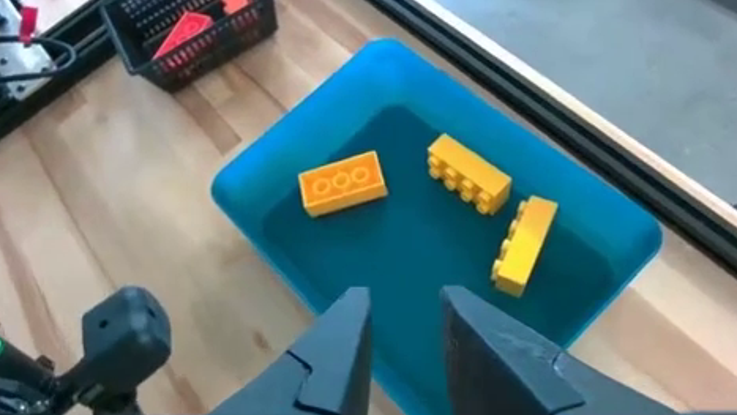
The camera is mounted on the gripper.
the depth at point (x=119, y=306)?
Around 30.6cm.
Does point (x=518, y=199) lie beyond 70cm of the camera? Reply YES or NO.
NO.
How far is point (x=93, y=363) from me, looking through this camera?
Around 28.2cm.
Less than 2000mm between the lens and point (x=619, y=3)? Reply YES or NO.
YES.
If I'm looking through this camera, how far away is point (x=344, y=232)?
Around 41.1cm.
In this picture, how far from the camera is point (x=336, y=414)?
Around 5.9cm.
